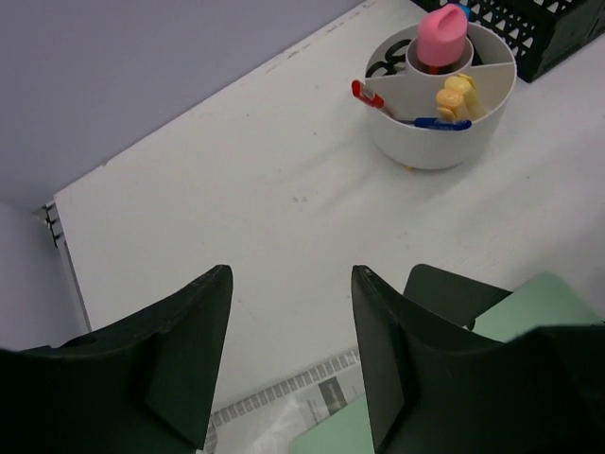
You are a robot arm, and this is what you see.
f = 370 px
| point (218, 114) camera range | 54 cm |
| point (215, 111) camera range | 55 cm |
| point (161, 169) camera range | 52 cm |
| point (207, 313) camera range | 11 cm |
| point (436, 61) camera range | 34 cm |
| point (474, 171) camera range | 42 cm |
